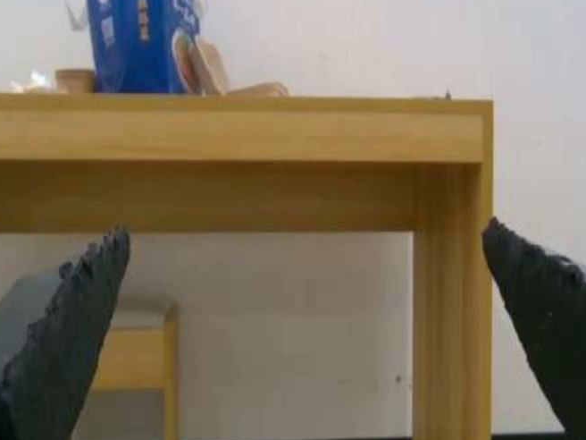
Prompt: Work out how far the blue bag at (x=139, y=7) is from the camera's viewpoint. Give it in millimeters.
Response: 957mm

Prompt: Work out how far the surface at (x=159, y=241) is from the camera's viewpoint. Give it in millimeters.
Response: 1357mm

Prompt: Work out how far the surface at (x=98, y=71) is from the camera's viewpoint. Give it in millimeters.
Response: 971mm

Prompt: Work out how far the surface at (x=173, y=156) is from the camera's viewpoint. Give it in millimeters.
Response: 939mm

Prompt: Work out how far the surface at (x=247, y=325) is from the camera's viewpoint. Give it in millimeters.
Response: 1379mm

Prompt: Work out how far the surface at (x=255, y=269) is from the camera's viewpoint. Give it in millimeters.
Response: 1387mm

